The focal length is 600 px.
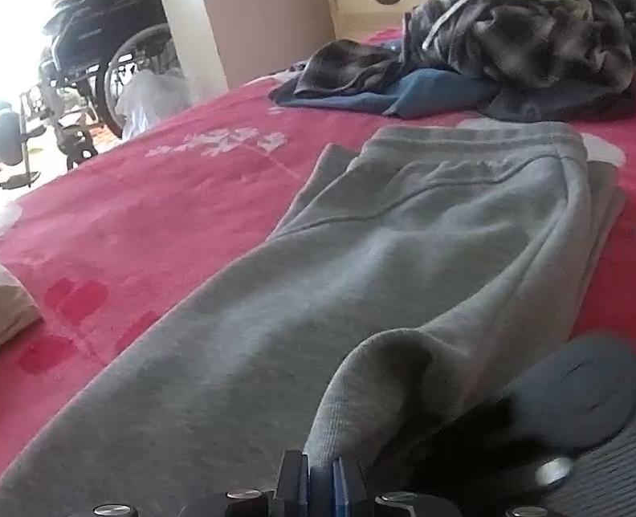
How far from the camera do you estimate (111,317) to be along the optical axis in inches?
16.62

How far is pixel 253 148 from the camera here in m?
0.645

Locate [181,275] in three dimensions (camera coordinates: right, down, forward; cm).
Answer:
(-10.4, 1.2, 45.3)

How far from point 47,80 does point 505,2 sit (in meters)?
1.908

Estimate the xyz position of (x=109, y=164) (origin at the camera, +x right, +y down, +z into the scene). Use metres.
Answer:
(-0.254, -0.120, 0.705)

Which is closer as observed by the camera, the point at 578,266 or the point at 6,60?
the point at 578,266

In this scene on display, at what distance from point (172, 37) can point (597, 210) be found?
1.882m

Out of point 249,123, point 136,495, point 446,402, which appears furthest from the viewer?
point 249,123

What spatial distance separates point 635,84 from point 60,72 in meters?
1.952

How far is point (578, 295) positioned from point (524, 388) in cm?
15.9

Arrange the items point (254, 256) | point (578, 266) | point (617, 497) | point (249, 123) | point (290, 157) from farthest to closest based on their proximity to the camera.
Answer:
point (249, 123) → point (290, 157) → point (254, 256) → point (578, 266) → point (617, 497)

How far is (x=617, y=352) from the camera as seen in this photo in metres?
0.163

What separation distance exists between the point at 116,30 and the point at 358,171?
1887 mm

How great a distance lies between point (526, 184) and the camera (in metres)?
0.376

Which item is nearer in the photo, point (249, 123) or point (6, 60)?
point (249, 123)

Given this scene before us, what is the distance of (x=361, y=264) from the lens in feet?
1.180

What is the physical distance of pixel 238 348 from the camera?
11.88 inches

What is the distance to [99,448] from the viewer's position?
0.254 meters

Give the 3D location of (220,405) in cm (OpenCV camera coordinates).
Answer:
(-4.6, 6.8, 27.3)

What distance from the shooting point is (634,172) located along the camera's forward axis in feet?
1.469

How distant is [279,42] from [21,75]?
3.665 feet

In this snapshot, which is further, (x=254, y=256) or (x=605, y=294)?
(x=254, y=256)

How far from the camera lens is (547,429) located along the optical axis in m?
0.161
